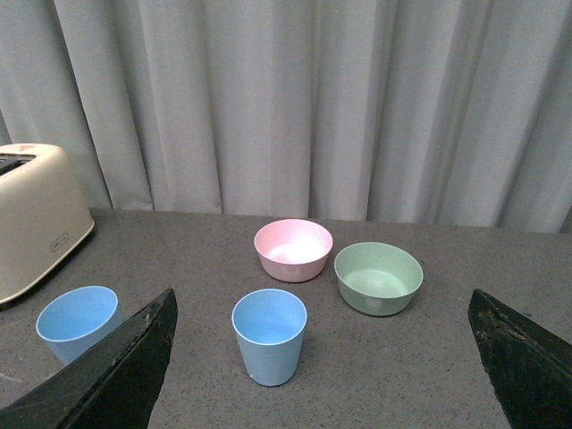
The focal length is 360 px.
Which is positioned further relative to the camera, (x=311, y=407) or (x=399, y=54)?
(x=399, y=54)

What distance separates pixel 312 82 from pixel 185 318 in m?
0.417

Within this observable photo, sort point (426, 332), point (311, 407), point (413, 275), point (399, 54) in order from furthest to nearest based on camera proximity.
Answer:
point (399, 54) → point (413, 275) → point (426, 332) → point (311, 407)

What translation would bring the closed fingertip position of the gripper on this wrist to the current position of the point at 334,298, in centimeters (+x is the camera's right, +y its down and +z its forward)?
(6.0, 9.0, 40.4)

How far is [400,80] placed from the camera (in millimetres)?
591

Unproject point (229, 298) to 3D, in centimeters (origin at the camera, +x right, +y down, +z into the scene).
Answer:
(-8.1, 11.3, 50.6)

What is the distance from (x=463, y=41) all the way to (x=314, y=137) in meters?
0.275

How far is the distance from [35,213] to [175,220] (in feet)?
0.771

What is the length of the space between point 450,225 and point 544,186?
17.8cm

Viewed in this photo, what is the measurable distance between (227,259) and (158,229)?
170mm

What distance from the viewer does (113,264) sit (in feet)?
1.876

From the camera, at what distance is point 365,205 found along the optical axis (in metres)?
0.689

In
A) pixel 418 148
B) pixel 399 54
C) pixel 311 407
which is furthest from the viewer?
pixel 418 148

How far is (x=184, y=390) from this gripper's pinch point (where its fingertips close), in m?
0.345

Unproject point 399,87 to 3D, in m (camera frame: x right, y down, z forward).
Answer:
(0.191, -0.222, 0.596)

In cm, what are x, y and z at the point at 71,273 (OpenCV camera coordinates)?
(-33.8, 8.5, 55.6)

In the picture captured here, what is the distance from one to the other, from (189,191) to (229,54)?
264mm

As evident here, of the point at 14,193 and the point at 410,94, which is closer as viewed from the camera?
the point at 14,193

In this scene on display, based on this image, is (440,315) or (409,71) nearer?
(440,315)

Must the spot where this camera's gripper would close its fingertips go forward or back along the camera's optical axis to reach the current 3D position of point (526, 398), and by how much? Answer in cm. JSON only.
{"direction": "back", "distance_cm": 2.2}

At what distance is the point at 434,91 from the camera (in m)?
0.569

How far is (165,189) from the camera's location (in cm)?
70.6

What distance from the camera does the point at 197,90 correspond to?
22.74 inches

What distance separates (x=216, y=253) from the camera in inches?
23.55

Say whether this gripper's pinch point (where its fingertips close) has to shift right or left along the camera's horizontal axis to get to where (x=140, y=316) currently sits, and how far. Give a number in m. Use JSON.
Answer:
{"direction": "left", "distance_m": 0.042}

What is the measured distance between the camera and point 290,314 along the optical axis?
40.1 cm

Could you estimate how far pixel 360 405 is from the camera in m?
0.366
